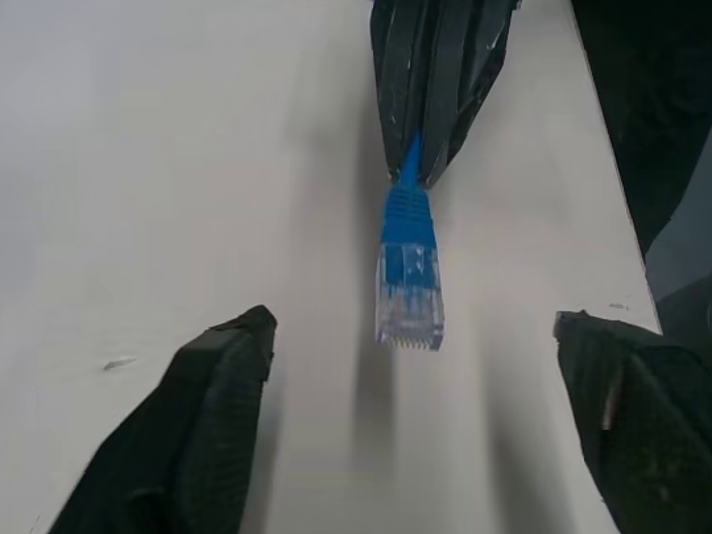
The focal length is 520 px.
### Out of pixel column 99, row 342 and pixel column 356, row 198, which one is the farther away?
Pixel column 356, row 198

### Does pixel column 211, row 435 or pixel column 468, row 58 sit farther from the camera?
Pixel column 468, row 58

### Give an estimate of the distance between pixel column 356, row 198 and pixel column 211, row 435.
About 139mm

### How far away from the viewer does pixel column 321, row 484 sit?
About 133mm

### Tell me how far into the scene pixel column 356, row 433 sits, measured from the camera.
About 141mm

